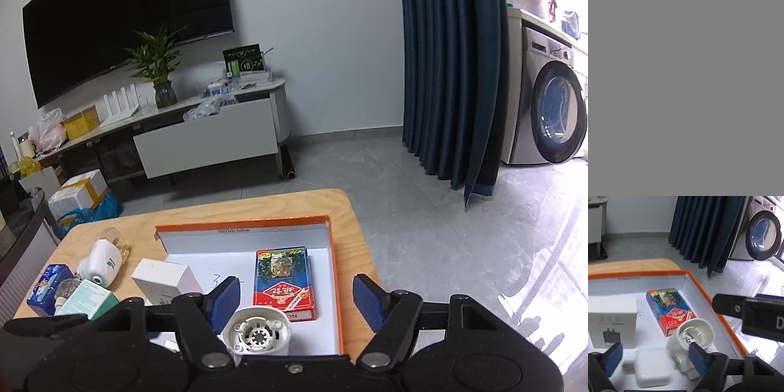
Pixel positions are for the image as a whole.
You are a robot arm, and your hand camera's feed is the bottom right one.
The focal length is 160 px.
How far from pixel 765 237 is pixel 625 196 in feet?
4.074

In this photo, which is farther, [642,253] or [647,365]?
[642,253]

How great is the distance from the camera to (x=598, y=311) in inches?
4.93

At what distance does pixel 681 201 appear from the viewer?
1122mm

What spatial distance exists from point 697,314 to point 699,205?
969mm

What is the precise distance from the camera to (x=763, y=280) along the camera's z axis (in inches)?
61.13

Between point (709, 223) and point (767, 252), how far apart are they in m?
0.500

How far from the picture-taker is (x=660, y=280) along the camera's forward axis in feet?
0.858

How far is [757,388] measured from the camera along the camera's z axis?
0.192ft

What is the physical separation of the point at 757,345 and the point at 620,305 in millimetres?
869

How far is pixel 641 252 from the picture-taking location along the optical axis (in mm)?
1152

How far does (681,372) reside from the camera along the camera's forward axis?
0.553ft

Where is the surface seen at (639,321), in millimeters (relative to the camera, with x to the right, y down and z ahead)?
(-63, 38, 214)

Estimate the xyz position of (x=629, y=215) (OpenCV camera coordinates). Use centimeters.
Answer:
(-42.8, -65.4, 115.2)

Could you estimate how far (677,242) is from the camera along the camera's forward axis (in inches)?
50.42

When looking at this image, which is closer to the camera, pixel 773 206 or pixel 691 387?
pixel 691 387

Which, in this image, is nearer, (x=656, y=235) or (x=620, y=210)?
(x=620, y=210)
